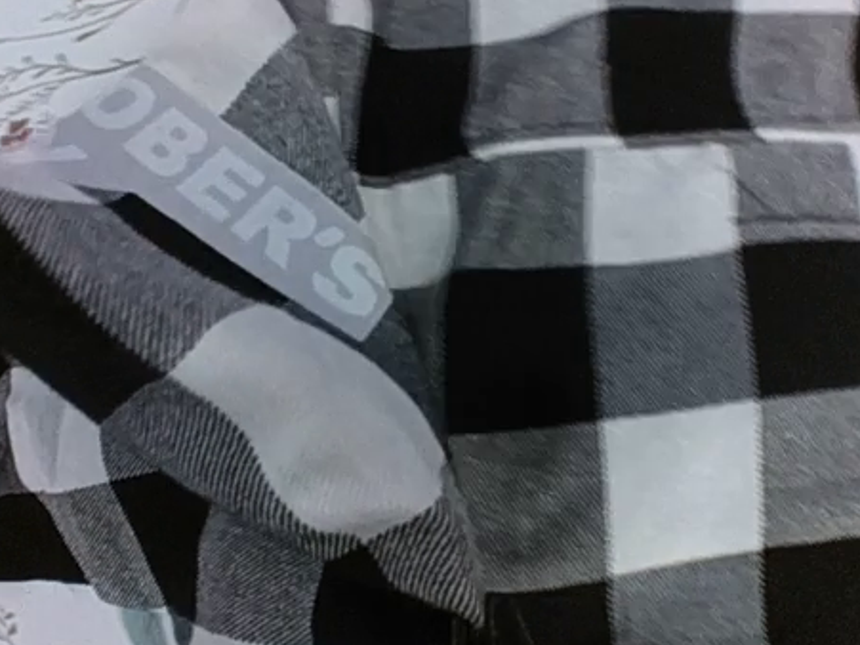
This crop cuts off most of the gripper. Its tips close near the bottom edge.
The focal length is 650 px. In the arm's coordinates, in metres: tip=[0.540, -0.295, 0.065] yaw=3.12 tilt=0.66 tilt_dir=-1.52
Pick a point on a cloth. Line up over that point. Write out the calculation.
Cloth: at (717, 155)
Going straight down, the gripper lands at: (489, 558)
Error right in the picture: about 0.062 m
Error up in the picture: about 0.101 m
Picture right, in the arm's axes = (cos(yaw), sin(yaw)) = (cos(3.12), sin(3.12)) = (-1.000, 0.022)
Picture up, in the arm's axes = (-sin(yaw), cos(yaw)) = (-0.022, -1.000)
Move = error right * picture right + error up * picture up = 0.062 * (-1.000, 0.022) + 0.101 * (-0.022, -1.000) = (-0.064, -0.100) m
Goal = tip + move = (0.540, -0.295) + (-0.064, -0.100) = (0.476, -0.395) m
Distance to move = sqrt((-0.064)^2 + (-0.100)^2) = 0.119 m
Lined up before moving (within 0.02 m)? 0.119 >= 0.02, so no
